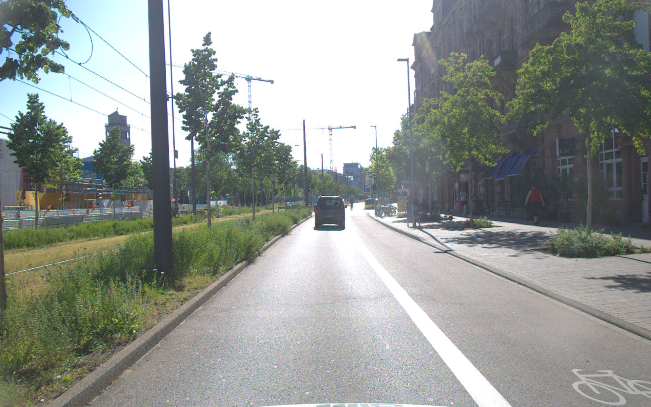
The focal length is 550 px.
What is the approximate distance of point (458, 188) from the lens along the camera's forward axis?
4613cm

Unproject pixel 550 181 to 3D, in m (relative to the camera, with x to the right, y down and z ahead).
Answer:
(10.58, -0.86, 26.43)

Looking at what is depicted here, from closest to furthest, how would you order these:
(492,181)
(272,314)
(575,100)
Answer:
(272,314) < (575,100) < (492,181)

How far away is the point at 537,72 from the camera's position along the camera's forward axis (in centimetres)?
1449

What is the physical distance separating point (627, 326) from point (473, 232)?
14.9 m

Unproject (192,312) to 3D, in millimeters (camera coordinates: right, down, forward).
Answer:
(-1882, 1449, 7443)

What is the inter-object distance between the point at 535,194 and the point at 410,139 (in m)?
11.2

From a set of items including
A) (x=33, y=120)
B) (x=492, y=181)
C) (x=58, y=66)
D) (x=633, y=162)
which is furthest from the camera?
(x=492, y=181)

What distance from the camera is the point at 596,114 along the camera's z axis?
1302 centimetres

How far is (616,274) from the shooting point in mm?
10027

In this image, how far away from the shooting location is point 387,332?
21.4 feet

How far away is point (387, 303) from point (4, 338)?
5.03 m

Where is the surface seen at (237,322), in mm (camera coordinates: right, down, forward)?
(-1200, 1496, 7040)

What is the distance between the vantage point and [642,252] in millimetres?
12634

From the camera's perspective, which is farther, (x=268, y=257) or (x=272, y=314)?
(x=268, y=257)

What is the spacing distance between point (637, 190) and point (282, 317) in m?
18.0

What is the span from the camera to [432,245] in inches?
741

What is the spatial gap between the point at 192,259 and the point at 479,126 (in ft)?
56.6

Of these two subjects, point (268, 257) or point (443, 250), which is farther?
point (443, 250)

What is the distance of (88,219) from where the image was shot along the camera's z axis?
32650mm

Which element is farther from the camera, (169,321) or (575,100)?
(575,100)

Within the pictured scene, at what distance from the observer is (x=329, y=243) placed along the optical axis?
1978 cm

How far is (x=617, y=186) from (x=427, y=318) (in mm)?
18243
